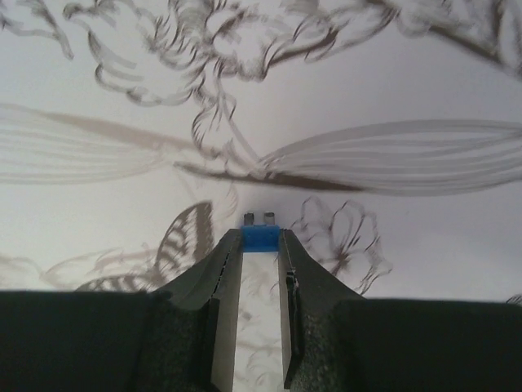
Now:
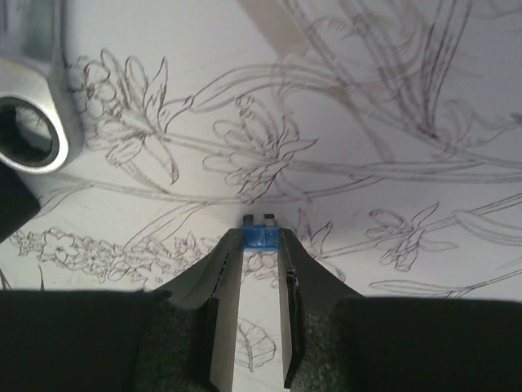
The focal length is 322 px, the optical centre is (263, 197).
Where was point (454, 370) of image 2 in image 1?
on the gripper
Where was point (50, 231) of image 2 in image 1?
out of view
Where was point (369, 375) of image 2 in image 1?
on the gripper
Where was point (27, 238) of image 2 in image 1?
out of view
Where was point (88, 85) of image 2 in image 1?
out of view
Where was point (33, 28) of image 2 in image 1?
out of view
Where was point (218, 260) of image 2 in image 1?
on the gripper
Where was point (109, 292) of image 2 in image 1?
on the gripper
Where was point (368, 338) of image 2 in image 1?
on the gripper
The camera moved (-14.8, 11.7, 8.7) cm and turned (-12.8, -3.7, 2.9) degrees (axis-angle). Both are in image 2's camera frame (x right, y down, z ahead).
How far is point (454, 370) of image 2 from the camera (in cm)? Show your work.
Match in image 1: it moves with the camera, so can't triangulate
Depth by eye ≈ 3.0 cm
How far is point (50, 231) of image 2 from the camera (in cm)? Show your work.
Match in image 1: out of view, so can't triangulate
Depth by eye ≈ 15.7 cm
